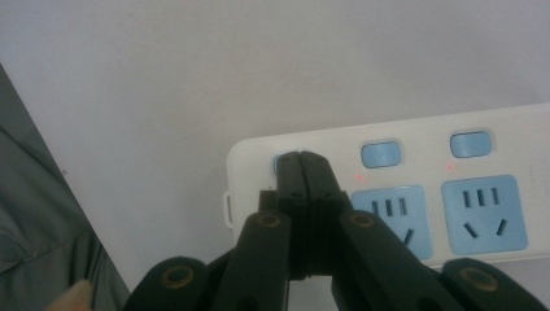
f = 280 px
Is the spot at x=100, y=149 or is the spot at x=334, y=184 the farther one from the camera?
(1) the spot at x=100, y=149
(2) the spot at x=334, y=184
(1) the spot at x=100, y=149
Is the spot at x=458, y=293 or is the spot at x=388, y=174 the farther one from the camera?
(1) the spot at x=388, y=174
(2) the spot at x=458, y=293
(1) the spot at x=388, y=174
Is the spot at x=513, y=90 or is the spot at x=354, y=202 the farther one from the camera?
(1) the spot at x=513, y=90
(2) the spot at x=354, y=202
(1) the spot at x=513, y=90
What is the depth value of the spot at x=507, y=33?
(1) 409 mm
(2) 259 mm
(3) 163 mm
(3) 163 mm
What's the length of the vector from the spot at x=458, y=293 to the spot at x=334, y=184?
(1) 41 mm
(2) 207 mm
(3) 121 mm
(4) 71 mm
(1) 41 mm
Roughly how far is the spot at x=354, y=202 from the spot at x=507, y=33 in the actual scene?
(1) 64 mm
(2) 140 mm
(2) 140 mm
